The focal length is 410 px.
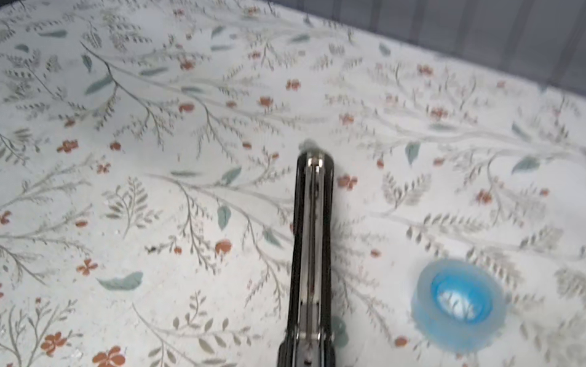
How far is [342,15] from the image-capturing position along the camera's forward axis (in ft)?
1.891

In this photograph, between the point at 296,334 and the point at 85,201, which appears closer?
the point at 296,334

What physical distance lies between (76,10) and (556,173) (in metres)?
0.570

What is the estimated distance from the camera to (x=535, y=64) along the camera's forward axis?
18.56 inches

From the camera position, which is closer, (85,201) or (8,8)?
(85,201)

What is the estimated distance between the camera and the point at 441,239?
11.44 inches

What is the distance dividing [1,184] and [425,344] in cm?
32.7

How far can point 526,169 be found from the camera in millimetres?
343

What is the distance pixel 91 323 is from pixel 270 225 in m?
0.126

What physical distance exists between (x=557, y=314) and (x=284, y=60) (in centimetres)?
34.4

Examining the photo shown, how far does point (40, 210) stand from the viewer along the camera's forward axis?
1.012 feet

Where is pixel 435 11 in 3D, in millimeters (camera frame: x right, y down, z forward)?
(172, -192, 506)

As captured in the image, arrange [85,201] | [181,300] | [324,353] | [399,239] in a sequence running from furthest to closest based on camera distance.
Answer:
[85,201] > [399,239] > [181,300] > [324,353]

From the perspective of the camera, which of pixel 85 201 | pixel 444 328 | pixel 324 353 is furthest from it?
pixel 85 201

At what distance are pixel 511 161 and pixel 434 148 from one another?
0.066 meters

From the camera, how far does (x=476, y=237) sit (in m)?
0.292

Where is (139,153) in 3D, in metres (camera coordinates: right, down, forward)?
(-0.128, -0.023, 0.355)

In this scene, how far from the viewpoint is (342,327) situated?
0.798 feet

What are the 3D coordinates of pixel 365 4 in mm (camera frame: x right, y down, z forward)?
(95, -216, 550)

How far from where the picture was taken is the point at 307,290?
22.9cm

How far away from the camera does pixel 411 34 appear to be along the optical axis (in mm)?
536

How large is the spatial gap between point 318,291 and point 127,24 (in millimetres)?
431
